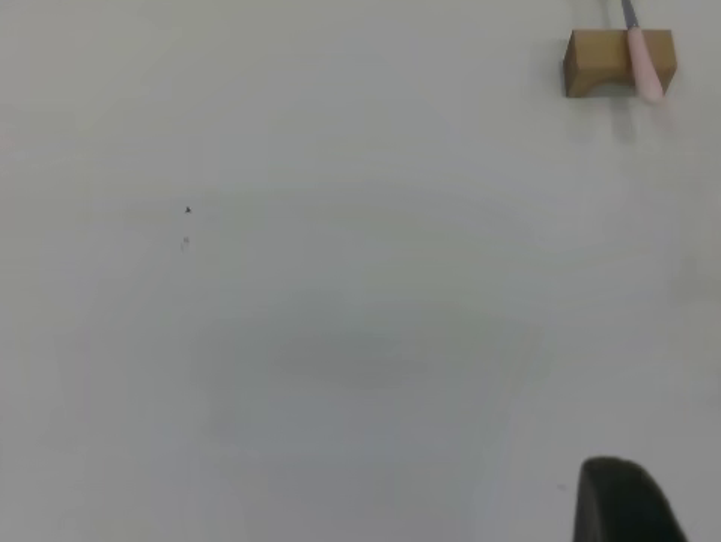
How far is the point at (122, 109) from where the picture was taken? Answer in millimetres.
The depth is 581mm.
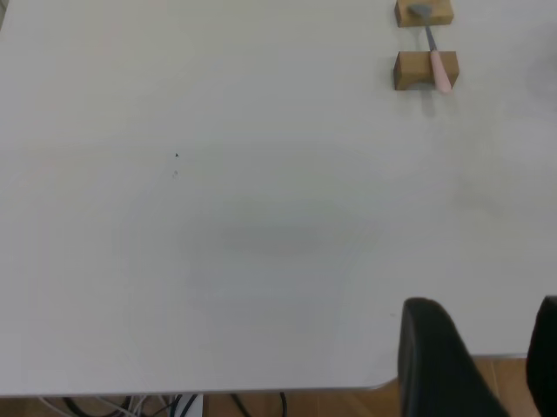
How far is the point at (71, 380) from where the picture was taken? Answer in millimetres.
The depth is 449mm.
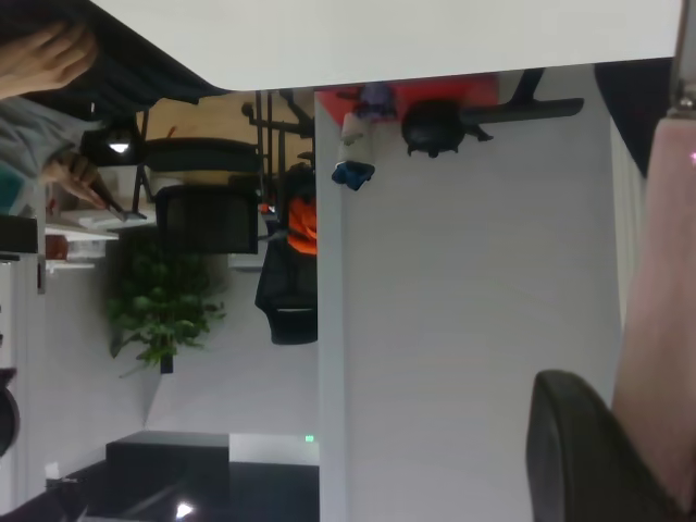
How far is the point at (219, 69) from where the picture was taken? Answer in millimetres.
The depth is 625mm.
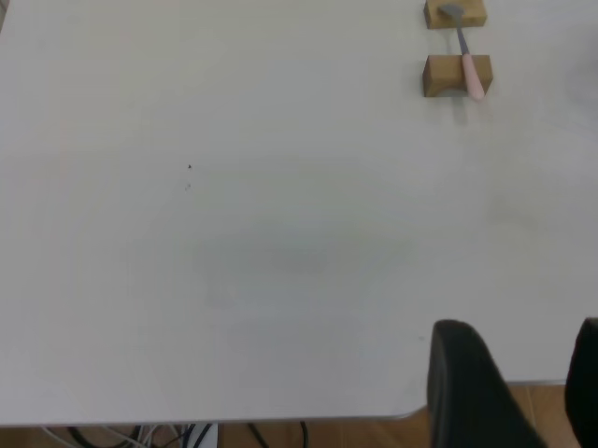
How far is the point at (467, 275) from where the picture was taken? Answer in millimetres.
The depth is 494mm.
